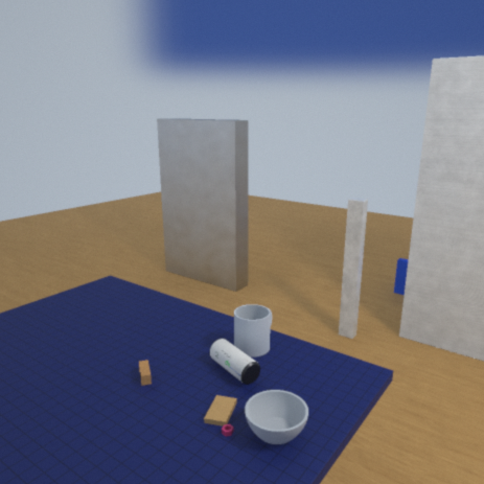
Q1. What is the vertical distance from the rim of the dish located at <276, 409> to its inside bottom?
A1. 4.4 cm.

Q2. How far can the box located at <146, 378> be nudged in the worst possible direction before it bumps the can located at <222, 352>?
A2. 14.0 cm.

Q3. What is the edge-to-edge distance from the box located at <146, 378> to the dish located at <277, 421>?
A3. 24.4 cm.

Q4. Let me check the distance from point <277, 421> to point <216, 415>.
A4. 11.7 cm.

